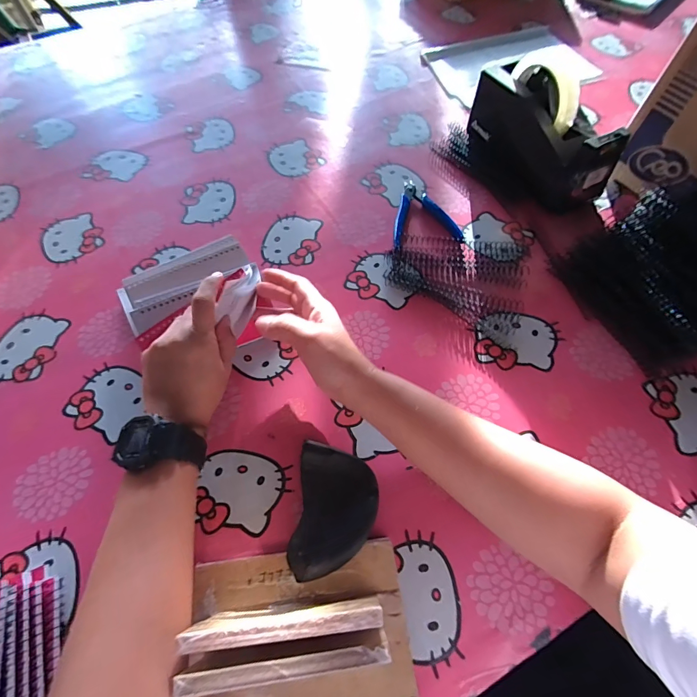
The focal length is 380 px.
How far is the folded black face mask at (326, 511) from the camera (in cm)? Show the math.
Edges: (326, 445), (307, 582)
Real span across the line of sight ≈ 11.6 cm
Span in pixels = √((326 − 307)² + (582 − 445)²) = 138 px
Depth = focal length × real span / span in pixels = 380 × 11.6 / 138 = 31.9 cm
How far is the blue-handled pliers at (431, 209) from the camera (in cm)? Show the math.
Edges: (393, 237), (464, 237)
Real span across the line of sight ≈ 9.4 cm
Span in pixels = 464 − 393 = 71 px
Depth = focal length × real span / span in pixels = 380 × 9.4 / 71 = 50.3 cm
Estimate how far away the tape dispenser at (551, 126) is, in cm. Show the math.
Edges: (477, 84), (612, 173)
Real span across the line of sight ≈ 20.7 cm
Span in pixels = √((612 − 477)² + (173 − 84)²) = 162 px
Depth = focal length × real span / span in pixels = 380 × 20.7 / 162 = 48.6 cm
